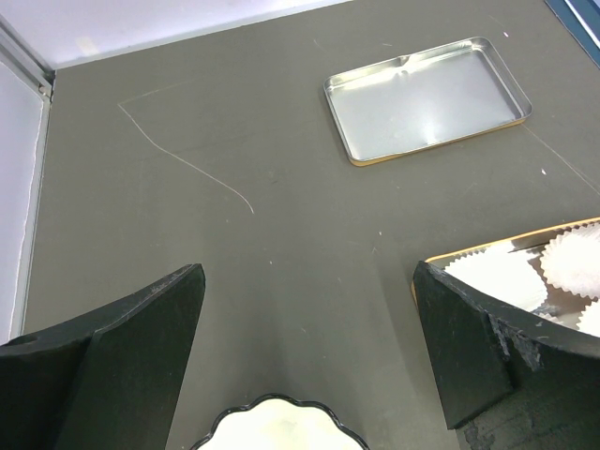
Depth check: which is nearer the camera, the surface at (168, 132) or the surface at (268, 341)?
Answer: The surface at (268, 341).
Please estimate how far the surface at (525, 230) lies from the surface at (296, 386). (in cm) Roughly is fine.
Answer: About 24 cm.
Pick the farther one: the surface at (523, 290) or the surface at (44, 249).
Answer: The surface at (44, 249).
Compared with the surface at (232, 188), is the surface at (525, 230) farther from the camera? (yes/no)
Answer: No.
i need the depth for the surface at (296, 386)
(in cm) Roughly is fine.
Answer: About 30 cm.
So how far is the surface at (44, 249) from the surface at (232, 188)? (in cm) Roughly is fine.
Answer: About 21 cm.
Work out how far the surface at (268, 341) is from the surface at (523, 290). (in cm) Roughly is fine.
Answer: About 21 cm.
